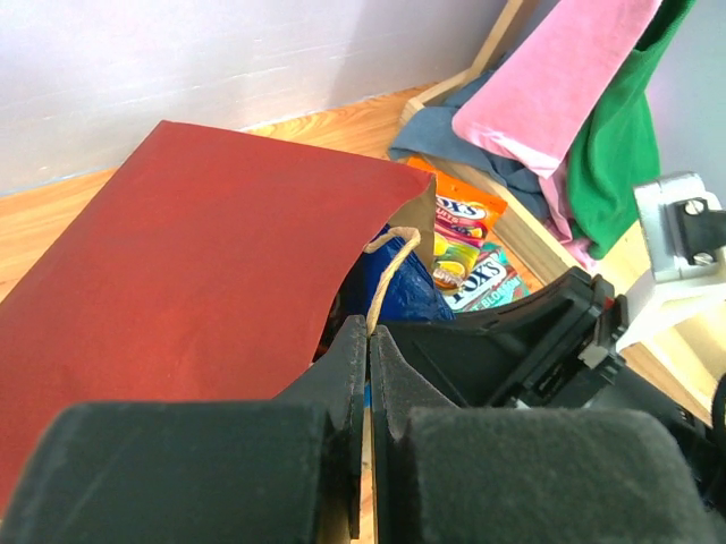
Euclidean distance the point at column 202, row 268 to the point at column 180, row 28 (centimetres): 25.2
the point at column 497, row 390 range from camera (centimetres): 20.6
depth to the point at column 414, row 42 (centimetres): 57.1
distance camera to the point at column 477, row 256 (centimetres): 49.6
range to the point at column 658, row 418 (centimetres): 18.2
viewer distance to the point at column 202, row 268 (centimetres): 27.3
camera-nearest of the point at column 241, row 262 and the point at column 180, row 28: point at column 241, row 262
the point at column 658, row 418–the point at column 241, row 262 distance (centimetres): 22.7
